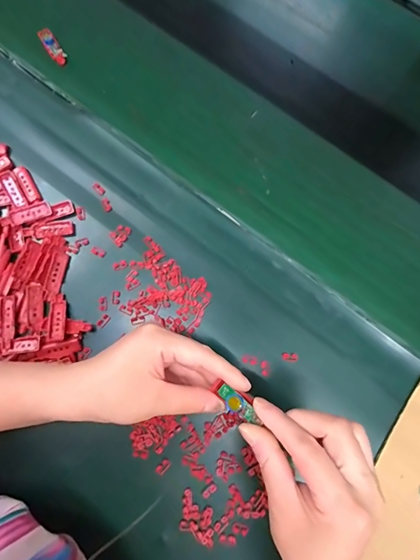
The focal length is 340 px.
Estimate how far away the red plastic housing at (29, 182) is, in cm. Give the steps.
Opposite edges: (18, 166), (36, 201)
Actual size ≈ 4.5 cm
Size in the image = √((36 - 18)² + (201 - 166)²) = 39 px
Depth = focal length · actual size / size in the image = 340 · 4.5 / 39 = 39.2 cm
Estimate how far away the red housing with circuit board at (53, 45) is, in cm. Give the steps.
Opposite edges: (40, 29), (64, 65)
Actual size ≈ 5.5 cm
Size in the image = √((64 - 40)² + (65 - 29)²) = 43 px
Depth = focal length · actual size / size in the image = 340 · 5.5 / 43 = 43.5 cm
